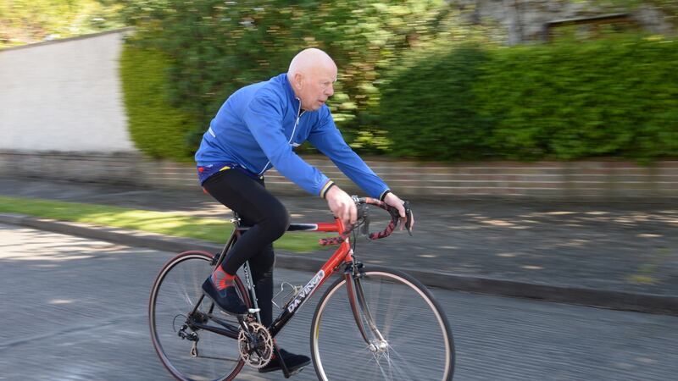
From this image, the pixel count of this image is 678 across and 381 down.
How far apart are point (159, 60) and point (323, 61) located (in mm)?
10771

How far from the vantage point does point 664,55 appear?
31.8ft

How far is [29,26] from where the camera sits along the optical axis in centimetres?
2231

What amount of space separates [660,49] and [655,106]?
694 millimetres

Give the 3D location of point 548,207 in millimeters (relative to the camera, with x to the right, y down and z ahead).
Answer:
(2701, 213, 10180)

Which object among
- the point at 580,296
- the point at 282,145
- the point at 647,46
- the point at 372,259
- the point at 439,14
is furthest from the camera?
the point at 439,14

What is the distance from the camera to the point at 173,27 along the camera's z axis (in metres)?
13.1

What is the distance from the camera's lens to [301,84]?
3.89m

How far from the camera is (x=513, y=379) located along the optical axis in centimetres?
439

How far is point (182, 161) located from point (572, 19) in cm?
706

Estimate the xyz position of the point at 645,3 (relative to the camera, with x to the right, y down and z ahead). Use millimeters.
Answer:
(4132, -2521, 10664)

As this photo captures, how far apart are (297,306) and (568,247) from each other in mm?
4342

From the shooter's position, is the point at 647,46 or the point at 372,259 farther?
the point at 647,46

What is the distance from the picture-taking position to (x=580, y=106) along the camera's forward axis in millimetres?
10164

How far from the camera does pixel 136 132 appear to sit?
48.0ft

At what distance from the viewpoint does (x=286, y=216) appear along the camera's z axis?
4.06 metres

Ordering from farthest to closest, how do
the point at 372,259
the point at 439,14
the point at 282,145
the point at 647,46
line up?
the point at 439,14
the point at 647,46
the point at 372,259
the point at 282,145

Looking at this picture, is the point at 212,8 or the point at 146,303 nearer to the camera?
the point at 146,303

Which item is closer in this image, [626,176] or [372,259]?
[372,259]

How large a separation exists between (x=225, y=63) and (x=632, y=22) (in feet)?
20.2

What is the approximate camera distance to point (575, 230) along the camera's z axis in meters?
8.55

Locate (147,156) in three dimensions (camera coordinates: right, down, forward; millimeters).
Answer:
(-3547, -634, 14609)

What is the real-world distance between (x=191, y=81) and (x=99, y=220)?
12.5 ft
